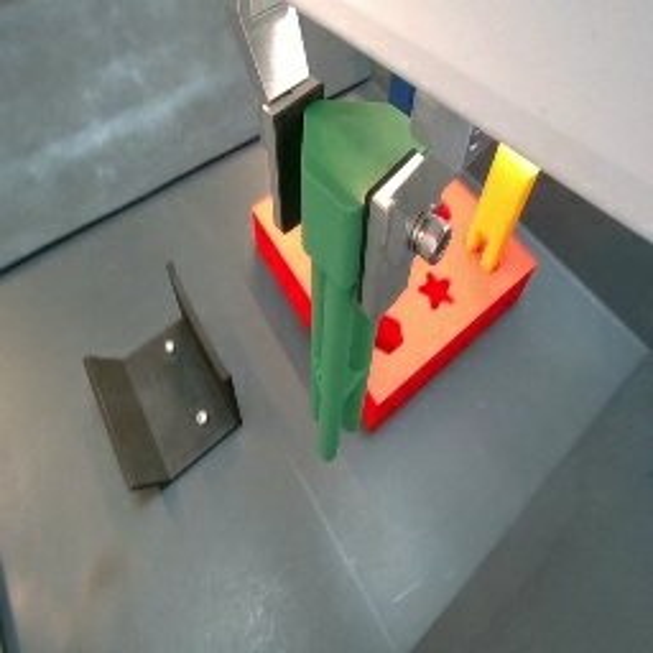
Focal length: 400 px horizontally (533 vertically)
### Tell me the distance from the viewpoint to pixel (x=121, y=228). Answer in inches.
~19.9 in

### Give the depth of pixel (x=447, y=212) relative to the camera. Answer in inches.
~18.4 in

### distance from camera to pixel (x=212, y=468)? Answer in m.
~0.378 m

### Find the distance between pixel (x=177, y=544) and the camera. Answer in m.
~0.348 m

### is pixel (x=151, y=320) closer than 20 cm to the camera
No

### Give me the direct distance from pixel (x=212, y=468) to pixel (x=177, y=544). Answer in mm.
~58 mm

